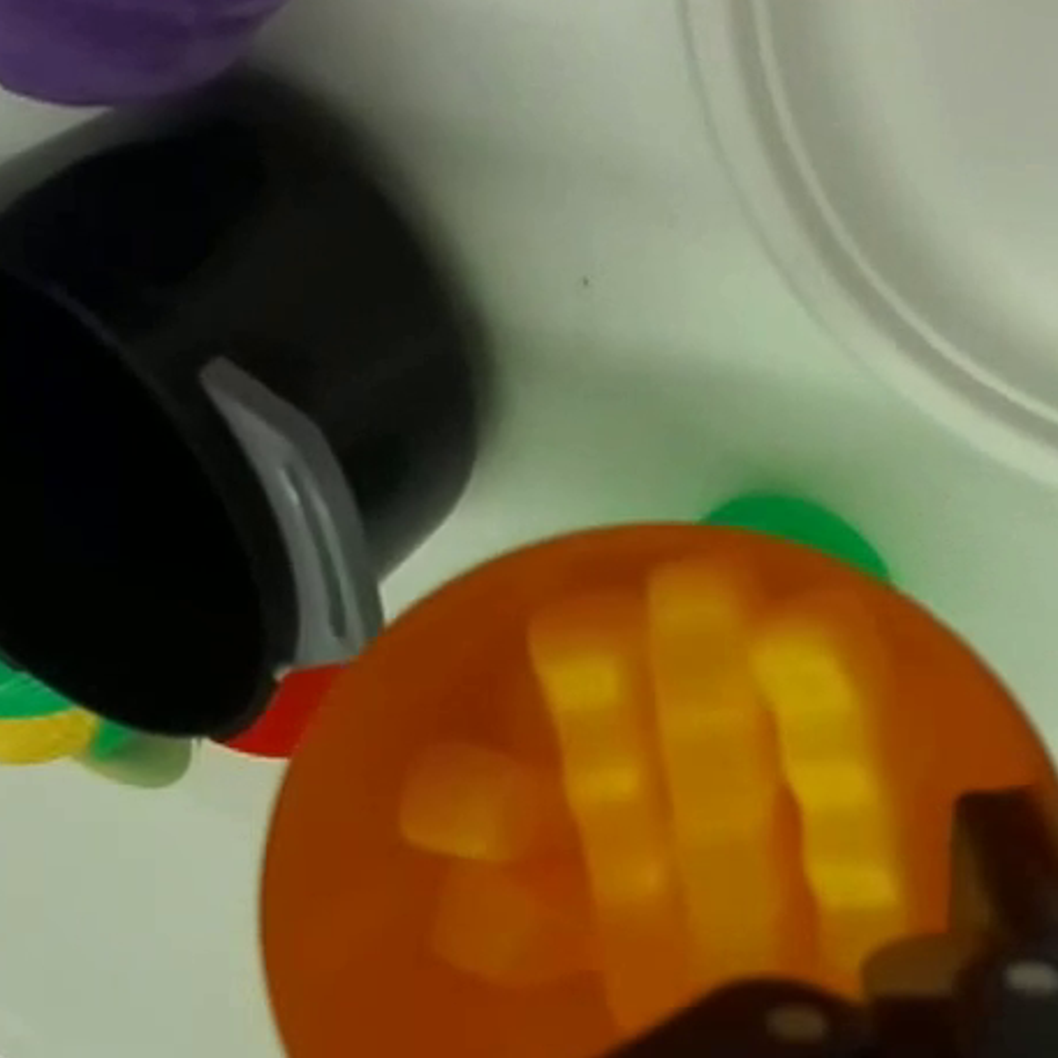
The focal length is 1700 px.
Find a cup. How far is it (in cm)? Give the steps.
Position in the image: (362, 973)
Opposite edges: (262, 947), (975, 654)
Apparent size = √((975 − 262)² + (947 − 654)²) = 771 px
Real size ≈ 7.9 cm
Distance = focal length × real size / apparent size = 1700 × 7.9 / 771 = 17.4 cm
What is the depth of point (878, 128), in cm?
29.5
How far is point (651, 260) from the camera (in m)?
0.336
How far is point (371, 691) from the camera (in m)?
0.176
